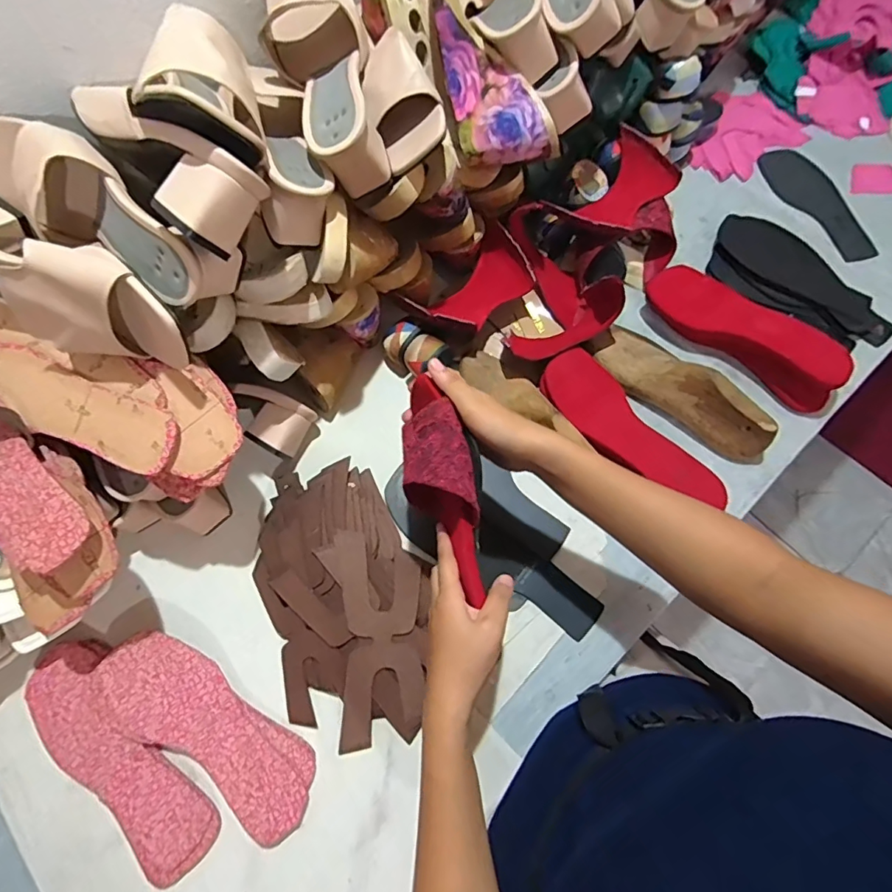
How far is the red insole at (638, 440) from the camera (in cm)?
56.4
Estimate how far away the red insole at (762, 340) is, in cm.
59.4
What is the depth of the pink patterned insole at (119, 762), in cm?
48.7
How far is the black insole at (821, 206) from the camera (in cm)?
70.3
